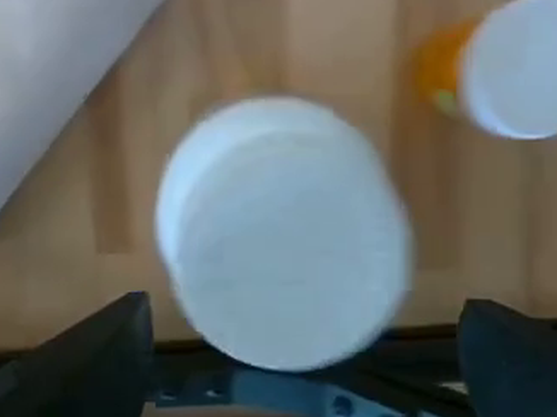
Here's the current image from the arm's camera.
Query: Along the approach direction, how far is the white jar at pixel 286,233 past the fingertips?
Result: Approx. 0.2 inches.
